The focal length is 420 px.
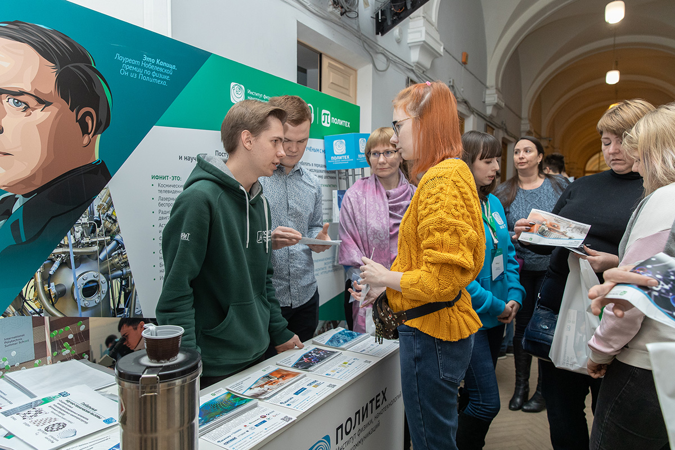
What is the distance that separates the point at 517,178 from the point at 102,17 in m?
3.02

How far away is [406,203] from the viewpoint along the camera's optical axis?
2807mm

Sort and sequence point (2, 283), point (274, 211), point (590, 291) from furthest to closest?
point (274, 211)
point (2, 283)
point (590, 291)

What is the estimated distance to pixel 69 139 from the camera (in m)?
1.57

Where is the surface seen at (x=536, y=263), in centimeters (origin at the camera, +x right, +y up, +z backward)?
(141, -27, -301)

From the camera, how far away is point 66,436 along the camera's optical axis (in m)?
1.05

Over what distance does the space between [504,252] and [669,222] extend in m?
1.12

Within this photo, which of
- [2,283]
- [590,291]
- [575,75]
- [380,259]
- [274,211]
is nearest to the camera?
[590,291]

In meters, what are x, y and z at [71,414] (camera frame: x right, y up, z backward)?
(-0.72, -0.52, -1.15)

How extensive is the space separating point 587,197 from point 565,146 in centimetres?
2187

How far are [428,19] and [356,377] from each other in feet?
15.8

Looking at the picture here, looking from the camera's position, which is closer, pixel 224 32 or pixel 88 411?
pixel 88 411

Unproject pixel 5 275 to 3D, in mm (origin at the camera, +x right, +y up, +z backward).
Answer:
(-1127, -171, -1438)

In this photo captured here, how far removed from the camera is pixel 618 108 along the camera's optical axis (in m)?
1.88

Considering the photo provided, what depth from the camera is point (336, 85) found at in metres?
4.22

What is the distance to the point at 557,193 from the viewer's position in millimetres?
3283

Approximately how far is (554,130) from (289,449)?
1912 centimetres

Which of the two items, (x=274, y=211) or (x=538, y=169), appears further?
(x=538, y=169)

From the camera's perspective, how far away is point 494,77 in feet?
26.9

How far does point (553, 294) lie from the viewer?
198cm

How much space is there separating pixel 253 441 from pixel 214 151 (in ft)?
4.94

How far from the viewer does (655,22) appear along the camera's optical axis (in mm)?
9758

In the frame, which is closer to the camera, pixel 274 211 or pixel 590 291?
pixel 590 291
